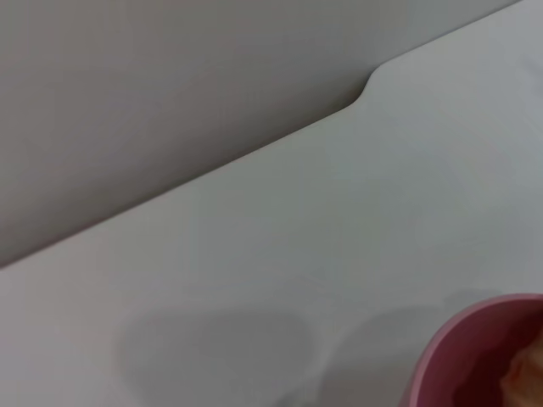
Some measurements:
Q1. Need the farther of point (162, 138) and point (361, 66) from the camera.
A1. Point (361, 66).

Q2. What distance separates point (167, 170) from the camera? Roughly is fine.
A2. 37 cm.

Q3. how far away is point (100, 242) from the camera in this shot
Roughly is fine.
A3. 33 cm.

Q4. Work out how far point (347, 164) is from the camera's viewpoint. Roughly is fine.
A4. 38 cm.

